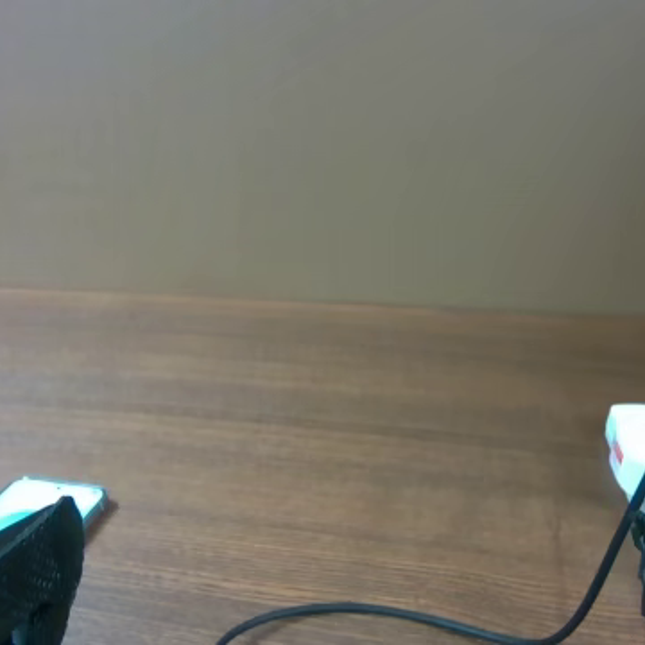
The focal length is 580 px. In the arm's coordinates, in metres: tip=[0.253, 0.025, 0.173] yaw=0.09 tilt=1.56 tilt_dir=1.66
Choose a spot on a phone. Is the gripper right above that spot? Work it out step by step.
Phone: at (33, 493)
Spot straight below the gripper: below the picture
Error right in the picture ≈ -0.207 m
Error up in the picture ≈ 0.207 m
Picture right, in the arm's axes = (cos(yaw), sin(yaw)) = (cos(0.09), sin(0.09)) = (0.996, 0.090)
Picture up, in the arm's axes = (-sin(yaw), cos(yaw)) = (-0.090, 0.996)
Move = error right × picture right + error up × picture up = -0.207 × (0.996, 0.090) + 0.207 × (-0.090, 0.996) = (-0.225, 0.188) m
Goal = tip + move = (0.253, 0.025) + (-0.225, 0.188) = (0.028, 0.213) m
Length of the move = √((-0.225)² + 0.188²) = 0.293 m
Lined up (within 0.02 m)? 0.293 ≥ 0.02, so no
